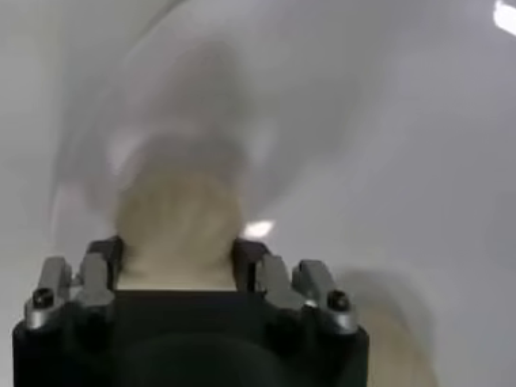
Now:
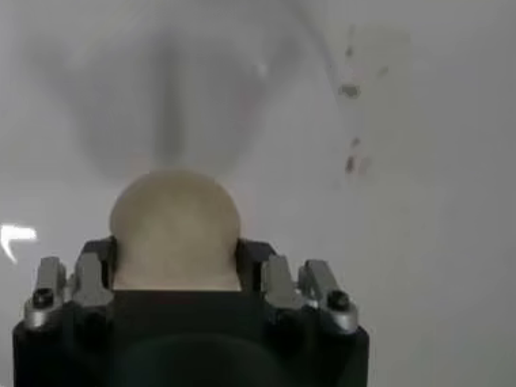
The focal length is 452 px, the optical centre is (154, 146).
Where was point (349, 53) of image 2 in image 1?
out of view
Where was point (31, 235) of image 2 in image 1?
hidden
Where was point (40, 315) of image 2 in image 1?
on the gripper
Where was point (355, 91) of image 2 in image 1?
out of view
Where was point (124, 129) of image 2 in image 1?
[353, 202]
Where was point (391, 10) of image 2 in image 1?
out of view
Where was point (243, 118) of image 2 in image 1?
out of view
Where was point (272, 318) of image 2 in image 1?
on the gripper
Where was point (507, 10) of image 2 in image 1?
out of view
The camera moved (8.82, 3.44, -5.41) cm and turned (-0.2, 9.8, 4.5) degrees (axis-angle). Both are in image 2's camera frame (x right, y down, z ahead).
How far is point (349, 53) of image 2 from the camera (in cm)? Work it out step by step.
Match in image 1: out of view, so can't triangulate
Estimated depth ≈ 34.0 cm
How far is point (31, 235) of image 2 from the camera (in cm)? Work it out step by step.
Match in image 1: hidden, so can't triangulate
Estimated depth ≈ 31.0 cm
